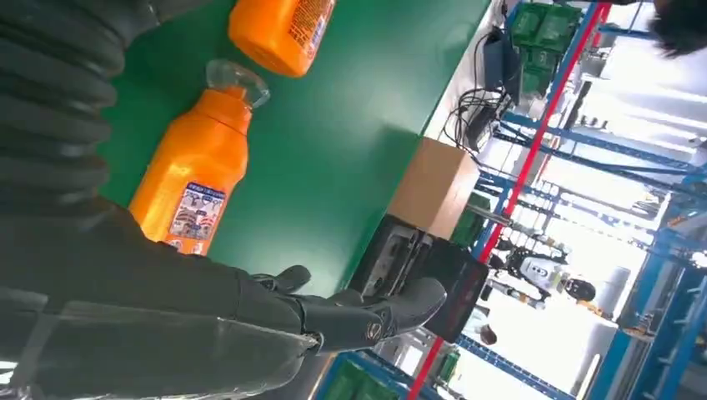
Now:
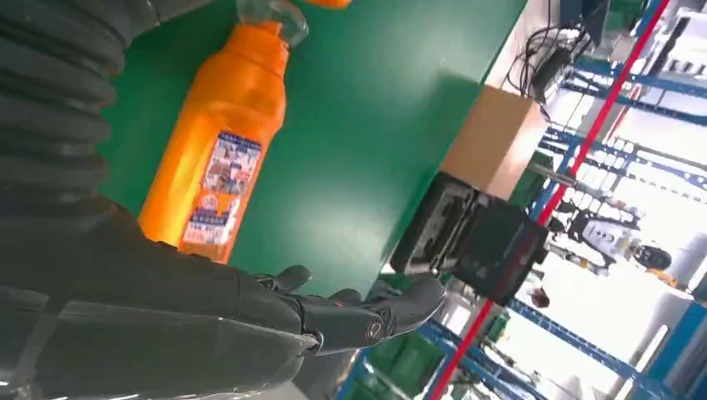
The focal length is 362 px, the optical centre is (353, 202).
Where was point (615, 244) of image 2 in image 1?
[549, 278]
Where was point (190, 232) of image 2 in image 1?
hidden
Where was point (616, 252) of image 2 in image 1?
[550, 286]
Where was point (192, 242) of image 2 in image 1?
hidden
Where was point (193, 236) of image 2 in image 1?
hidden
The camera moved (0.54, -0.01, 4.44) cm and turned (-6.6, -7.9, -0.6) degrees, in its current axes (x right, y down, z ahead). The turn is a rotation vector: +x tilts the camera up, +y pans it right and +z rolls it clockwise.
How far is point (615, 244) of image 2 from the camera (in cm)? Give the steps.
Same point in image 1: (549, 278)
Lens distortion: small
With the camera's turn undone = (549, 278) rotated by (6.6, 7.9, 0.6) degrees = (614, 243)
Shift in x = 614 - 615 = -1 px, too small to triangulate
Depth by eye ≈ 305.7 cm
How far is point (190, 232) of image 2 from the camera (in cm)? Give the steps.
Same point in image 1: hidden, so can't triangulate
Depth by eye ≈ 30.3 cm
